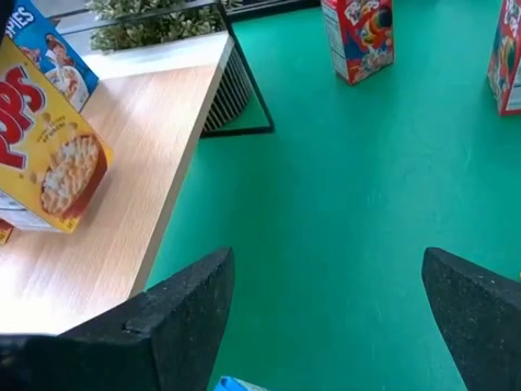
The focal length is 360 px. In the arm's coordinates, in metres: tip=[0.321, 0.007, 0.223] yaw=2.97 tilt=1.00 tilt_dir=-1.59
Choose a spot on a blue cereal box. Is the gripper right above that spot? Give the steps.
Blue cereal box: at (30, 31)
Going straight down, the gripper lands at: (376, 384)
Offset right in the picture ≈ -0.239 m
Offset up in the picture ≈ 0.239 m
Picture right, in the arm's axes = (cos(yaw), sin(yaw)) = (cos(2.97), sin(2.97)) = (-0.985, 0.171)
Picture up, in the arm's axes = (-sin(yaw), cos(yaw)) = (-0.171, -0.985)
Move = offset right × picture right + offset up × picture up = -0.239 × (-0.985, 0.171) + 0.239 × (-0.171, -0.985) = (0.195, -0.276) m
Target = tip + move = (0.321, 0.007) + (0.195, -0.276) = (0.516, -0.269) m
Distance to move = √(0.195² + (-0.276)²) = 0.338 m
Lined up (within 0.02 m)? 0.338 ≥ 0.02, so no
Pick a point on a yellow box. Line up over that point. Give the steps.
Yellow box: at (27, 160)
Going straight down, the gripper lands at: (376, 384)
Offset right in the picture ≈ -0.187 m
Offset up in the picture ≈ 0.101 m
Picture right, in the arm's axes = (cos(yaw), sin(yaw)) = (cos(2.97), sin(2.97)) = (-0.985, 0.171)
Picture up, in the arm's axes = (-sin(yaw), cos(yaw)) = (-0.171, -0.985)
Move = offset right × picture right + offset up × picture up = -0.187 × (-0.985, 0.171) + 0.101 × (-0.171, -0.985) = (0.167, -0.131) m
Target = tip + move = (0.321, 0.007) + (0.167, -0.131) = (0.488, -0.124) m
Distance to move = √(0.167² + (-0.131)²) = 0.212 m
Lined up before moving (within 0.02 m)? 0.212 ≥ 0.02, so no
